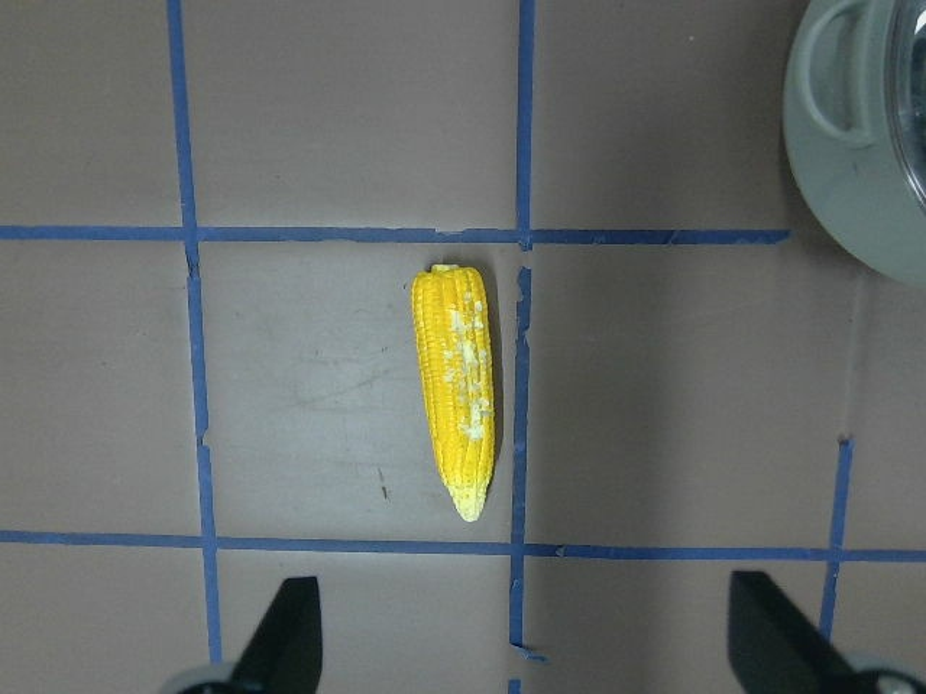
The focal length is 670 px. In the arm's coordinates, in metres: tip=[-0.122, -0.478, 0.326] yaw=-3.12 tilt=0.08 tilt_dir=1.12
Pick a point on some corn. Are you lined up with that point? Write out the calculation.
Corn: at (449, 295)
Where the gripper would land: (500, 347)
Error right in the image ≈ -0.035 m
Error up in the image ≈ 0.042 m
Image right, in the arm's axes = (cos(yaw), sin(yaw)) = (cos(-3.12), sin(-3.12)) = (-1.000, -0.022)
Image up, in the arm's axes = (-sin(yaw), cos(yaw)) = (0.022, -1.000)
Move = error right × image right + error up × image up = -0.035 × (-1.000, -0.022) + 0.042 × (0.022, -1.000) = (0.036, -0.041) m
New position = tip + move = (-0.122, -0.478) + (0.036, -0.041) = (-0.086, -0.519) m
Length of the move = √(0.036² + (-0.041)²) = 0.055 m
Lined up (within 0.02 m)? 0.055 ≥ 0.02, so no
